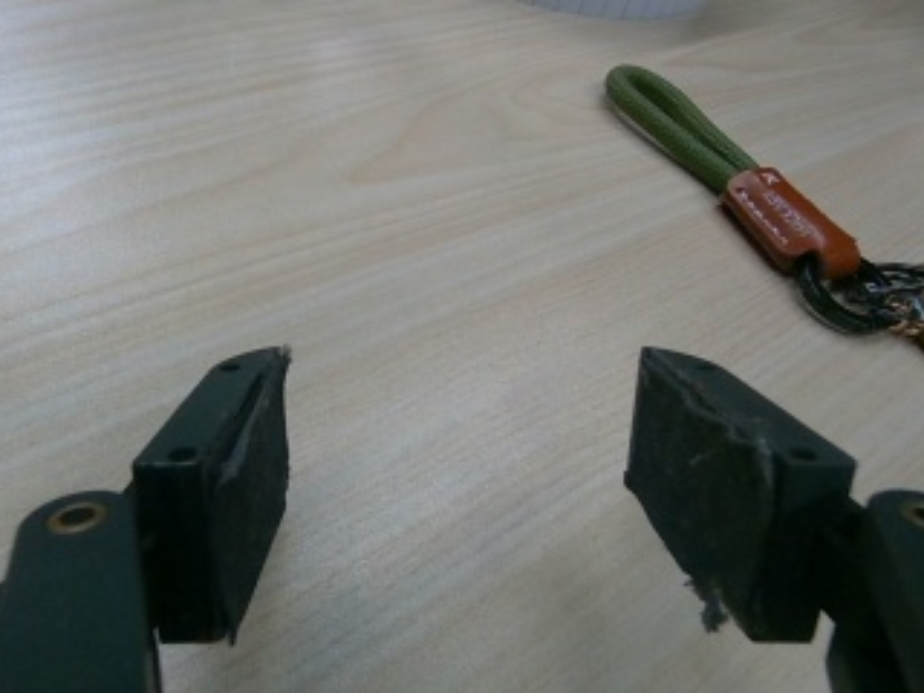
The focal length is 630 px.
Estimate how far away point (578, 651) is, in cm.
10.6
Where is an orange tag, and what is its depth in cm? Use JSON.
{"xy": [781, 220], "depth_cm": 17.4}
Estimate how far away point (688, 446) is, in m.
0.082
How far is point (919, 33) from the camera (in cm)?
31.2
